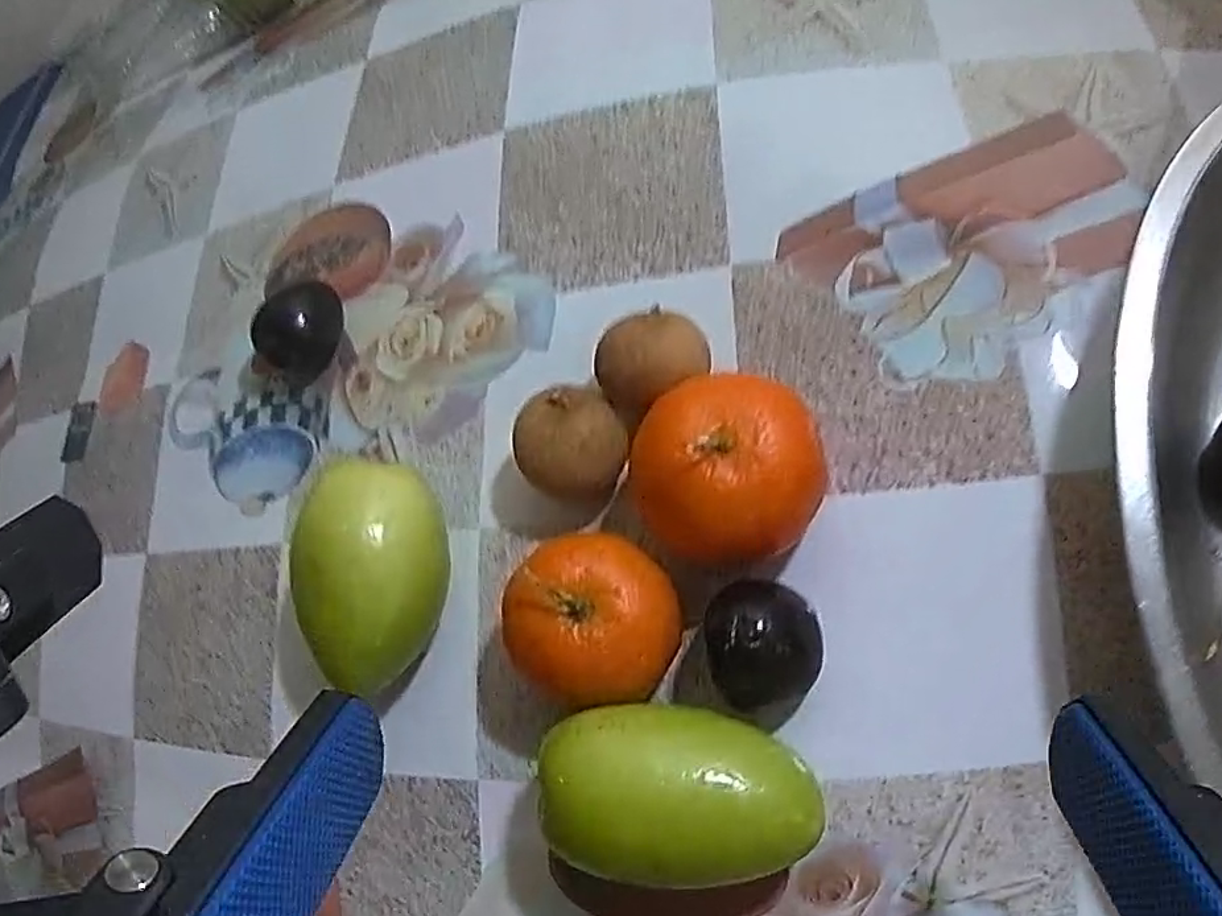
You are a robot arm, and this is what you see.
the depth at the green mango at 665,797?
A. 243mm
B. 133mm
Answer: B. 133mm
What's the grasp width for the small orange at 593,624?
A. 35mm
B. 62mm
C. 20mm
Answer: A. 35mm
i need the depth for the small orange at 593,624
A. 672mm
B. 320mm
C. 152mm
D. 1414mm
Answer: C. 152mm
